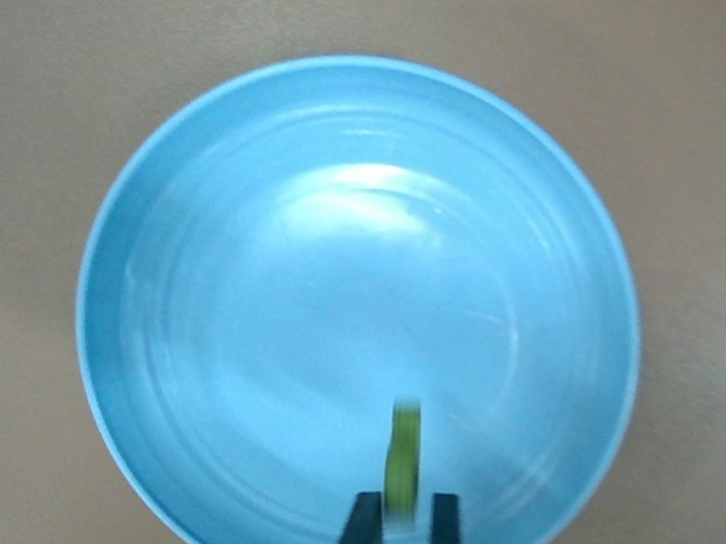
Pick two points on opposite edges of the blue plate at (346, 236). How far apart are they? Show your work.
Real span: about 19.5 cm
Edges: (80, 274), (636, 376)
Span in pixels = sqrt((636 - 80)^2 + (376 - 274)^2) = 565 px
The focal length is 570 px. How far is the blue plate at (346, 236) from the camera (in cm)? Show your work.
Distance from the camera = focal length * real span / span in pixels = 570 * 19.5 / 565 = 19.7 cm
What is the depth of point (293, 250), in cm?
21.1
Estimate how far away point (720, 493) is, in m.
0.236
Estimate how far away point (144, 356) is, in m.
0.213
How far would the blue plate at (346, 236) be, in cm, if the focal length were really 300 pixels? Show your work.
Distance from the camera = focal length * real span / span in pixels = 300 * 19.5 / 565 = 10.4 cm
